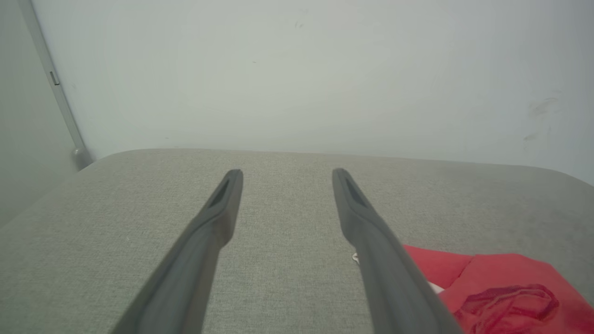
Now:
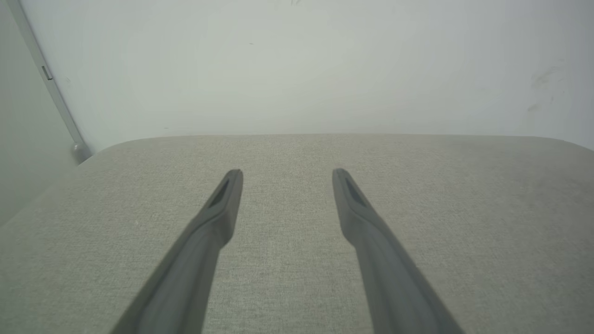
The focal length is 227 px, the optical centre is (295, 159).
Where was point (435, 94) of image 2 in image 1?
[433, 119]
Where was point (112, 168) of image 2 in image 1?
[109, 179]
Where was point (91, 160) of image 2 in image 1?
[90, 168]
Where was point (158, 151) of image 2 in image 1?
[155, 164]
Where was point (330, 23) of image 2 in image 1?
[332, 47]
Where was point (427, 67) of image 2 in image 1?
[425, 93]
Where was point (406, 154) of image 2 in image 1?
[400, 180]
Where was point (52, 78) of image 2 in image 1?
[59, 83]
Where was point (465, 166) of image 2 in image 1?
[457, 197]
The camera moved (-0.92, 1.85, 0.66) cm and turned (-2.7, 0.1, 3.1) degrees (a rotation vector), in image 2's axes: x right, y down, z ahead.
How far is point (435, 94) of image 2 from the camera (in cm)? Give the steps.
In image 1: (433, 119)
Lens distortion: small
Corrected for the turn = (433, 119) rotated by (2.7, -0.1, -3.1) degrees = (431, 100)
Disparity in y = 100 - 94 = 6 px, too small to triangulate
Depth: about 64.0 cm
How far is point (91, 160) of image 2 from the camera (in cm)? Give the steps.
In image 1: (90, 168)
Lens distortion: too large to triangulate
Depth: about 41.0 cm
